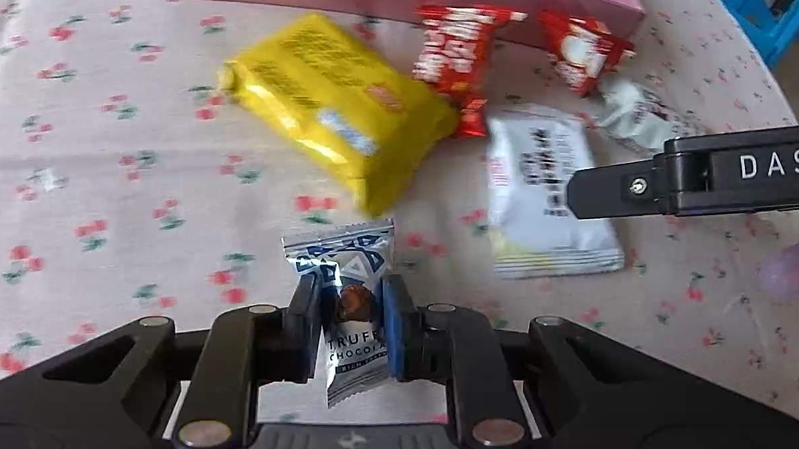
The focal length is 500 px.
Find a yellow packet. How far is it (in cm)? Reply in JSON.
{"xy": [323, 90], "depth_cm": 18.9}
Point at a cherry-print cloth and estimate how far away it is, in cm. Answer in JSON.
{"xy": [37, 168], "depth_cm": 17.2}
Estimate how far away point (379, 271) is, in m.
0.146
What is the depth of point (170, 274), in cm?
16.4
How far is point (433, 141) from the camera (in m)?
0.202
